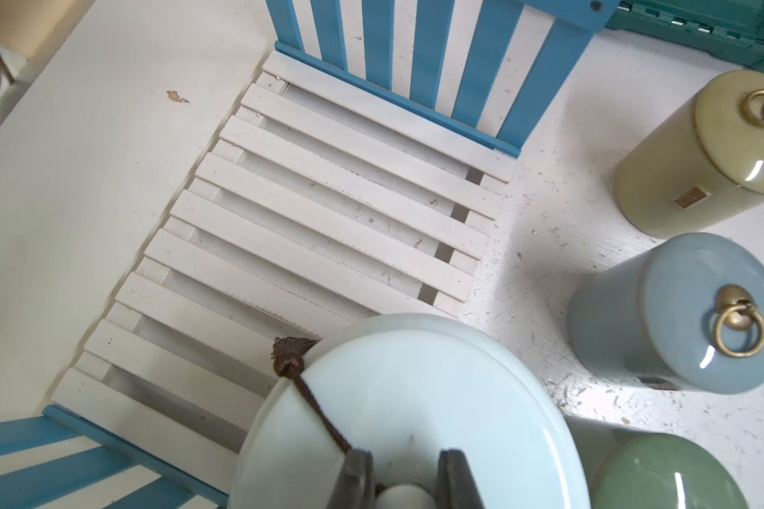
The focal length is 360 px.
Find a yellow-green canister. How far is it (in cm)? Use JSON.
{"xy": [730, 153], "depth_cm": 21.3}
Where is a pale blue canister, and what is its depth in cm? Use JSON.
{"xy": [676, 320], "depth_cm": 18.2}
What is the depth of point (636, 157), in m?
0.276
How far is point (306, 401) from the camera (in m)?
0.103
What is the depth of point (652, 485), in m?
0.161
